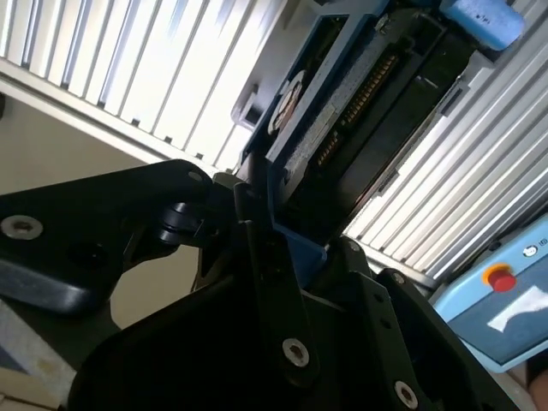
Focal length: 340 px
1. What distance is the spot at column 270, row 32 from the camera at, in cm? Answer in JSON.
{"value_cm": 33.6}
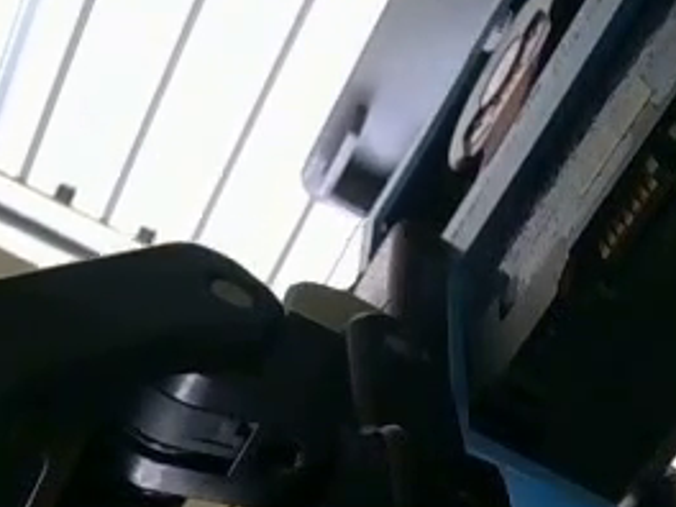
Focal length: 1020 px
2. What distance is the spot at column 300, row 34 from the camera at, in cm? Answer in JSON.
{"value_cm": 44.4}
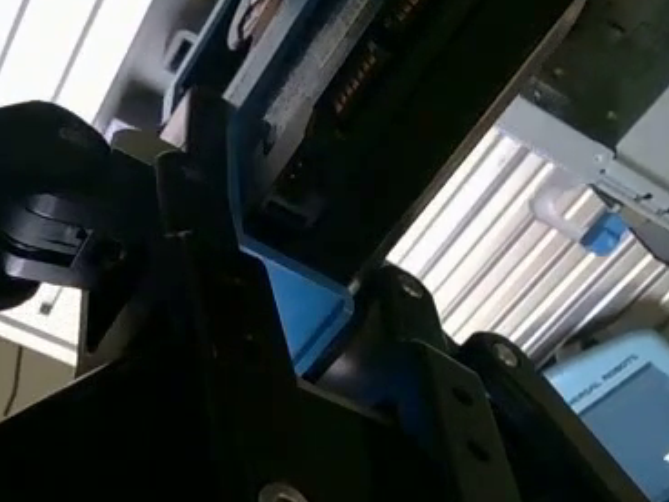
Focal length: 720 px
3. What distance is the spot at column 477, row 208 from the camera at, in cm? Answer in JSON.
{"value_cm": 52.6}
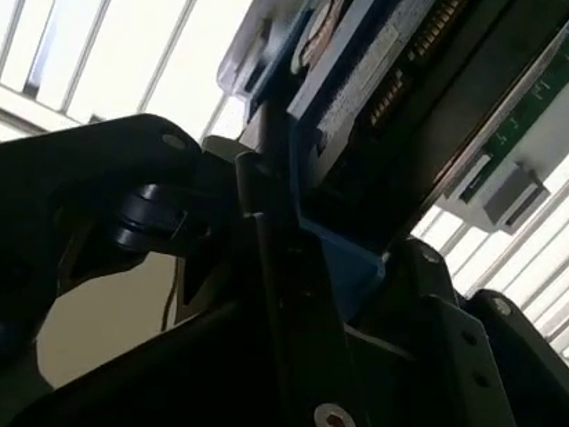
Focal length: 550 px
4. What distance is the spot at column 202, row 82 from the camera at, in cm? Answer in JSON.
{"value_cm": 30.9}
